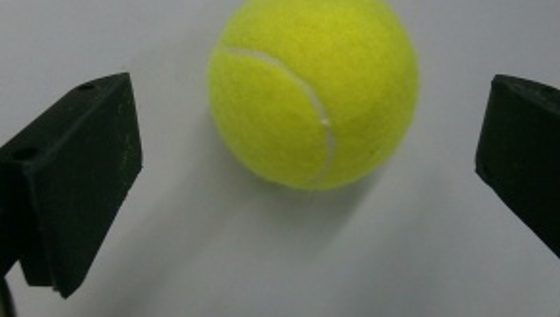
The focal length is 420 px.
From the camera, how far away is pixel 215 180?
15.1 cm

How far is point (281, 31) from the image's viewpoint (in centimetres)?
10.7

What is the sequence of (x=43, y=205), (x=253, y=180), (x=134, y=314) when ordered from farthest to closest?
(x=253, y=180)
(x=134, y=314)
(x=43, y=205)

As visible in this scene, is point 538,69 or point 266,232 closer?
point 266,232

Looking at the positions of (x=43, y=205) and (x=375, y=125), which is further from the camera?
(x=375, y=125)

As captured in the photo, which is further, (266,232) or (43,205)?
(266,232)

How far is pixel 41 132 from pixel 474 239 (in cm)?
15.4

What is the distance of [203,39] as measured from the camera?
0.553ft

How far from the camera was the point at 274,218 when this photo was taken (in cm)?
15.1

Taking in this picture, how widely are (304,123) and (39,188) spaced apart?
0.063m

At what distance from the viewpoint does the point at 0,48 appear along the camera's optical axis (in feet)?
0.498

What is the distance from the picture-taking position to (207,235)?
0.144 meters

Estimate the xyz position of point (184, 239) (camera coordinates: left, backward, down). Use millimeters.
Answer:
(32, -142, 27)

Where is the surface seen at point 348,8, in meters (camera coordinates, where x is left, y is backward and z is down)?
(-0.018, -0.109, -0.040)

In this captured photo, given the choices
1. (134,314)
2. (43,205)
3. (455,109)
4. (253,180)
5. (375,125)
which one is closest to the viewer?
(43,205)

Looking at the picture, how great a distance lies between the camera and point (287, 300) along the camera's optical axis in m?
0.143

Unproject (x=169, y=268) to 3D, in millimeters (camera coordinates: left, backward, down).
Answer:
(36, -139, 36)

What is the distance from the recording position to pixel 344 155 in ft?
0.373

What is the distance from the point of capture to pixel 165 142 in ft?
0.499

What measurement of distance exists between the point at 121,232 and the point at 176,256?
2.0 centimetres

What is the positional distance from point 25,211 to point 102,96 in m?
0.028

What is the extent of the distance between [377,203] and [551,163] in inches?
3.34

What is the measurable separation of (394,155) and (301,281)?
2.48 inches
